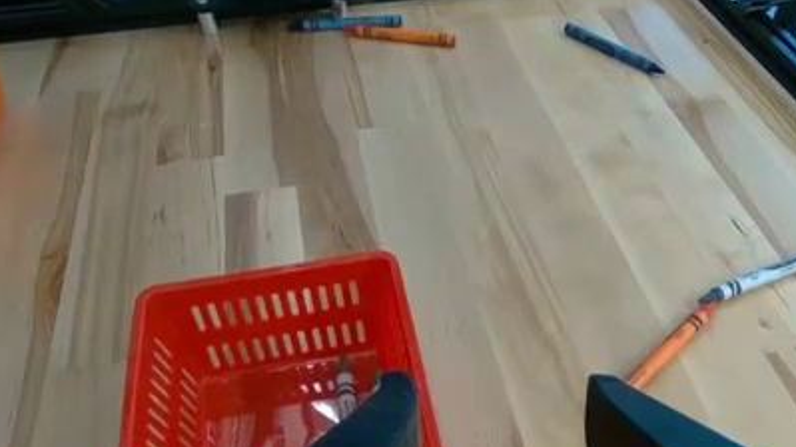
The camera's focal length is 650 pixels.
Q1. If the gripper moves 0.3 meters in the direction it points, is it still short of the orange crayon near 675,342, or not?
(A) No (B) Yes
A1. A

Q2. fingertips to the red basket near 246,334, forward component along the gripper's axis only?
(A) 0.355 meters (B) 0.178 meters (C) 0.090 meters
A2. B

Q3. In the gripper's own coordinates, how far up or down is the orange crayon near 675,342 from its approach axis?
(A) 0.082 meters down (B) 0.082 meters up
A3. A

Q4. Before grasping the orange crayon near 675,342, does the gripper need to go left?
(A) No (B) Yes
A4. A

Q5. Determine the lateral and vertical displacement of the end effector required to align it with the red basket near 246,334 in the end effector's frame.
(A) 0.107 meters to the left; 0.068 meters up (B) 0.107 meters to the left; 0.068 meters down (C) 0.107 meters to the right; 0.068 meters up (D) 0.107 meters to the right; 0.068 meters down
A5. B

